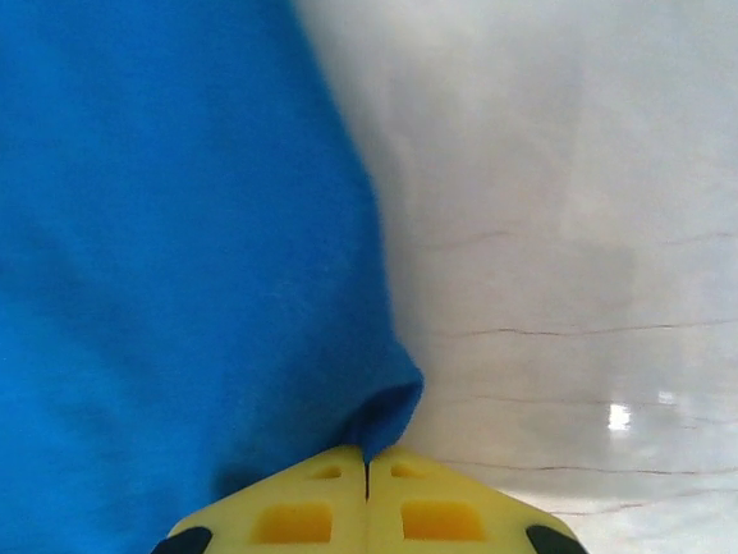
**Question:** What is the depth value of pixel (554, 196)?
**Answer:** about 0.076 m

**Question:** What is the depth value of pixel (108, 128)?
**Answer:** about 0.084 m

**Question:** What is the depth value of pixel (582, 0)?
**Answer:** about 0.068 m

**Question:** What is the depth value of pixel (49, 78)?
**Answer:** about 0.083 m

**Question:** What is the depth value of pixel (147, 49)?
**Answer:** about 0.077 m

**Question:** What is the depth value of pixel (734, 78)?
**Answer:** about 0.067 m

